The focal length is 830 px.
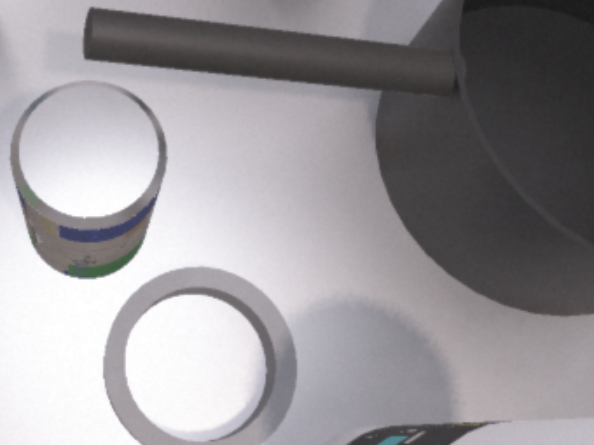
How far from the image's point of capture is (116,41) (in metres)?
0.33

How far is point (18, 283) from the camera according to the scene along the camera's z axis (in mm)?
431

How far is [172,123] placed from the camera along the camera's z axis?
47.5 cm

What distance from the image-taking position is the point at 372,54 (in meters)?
0.38

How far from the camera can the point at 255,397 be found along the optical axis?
448 mm

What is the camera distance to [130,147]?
1.111ft

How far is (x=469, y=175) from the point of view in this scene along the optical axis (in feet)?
1.34

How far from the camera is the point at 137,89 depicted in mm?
475

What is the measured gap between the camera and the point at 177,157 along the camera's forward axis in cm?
47.1
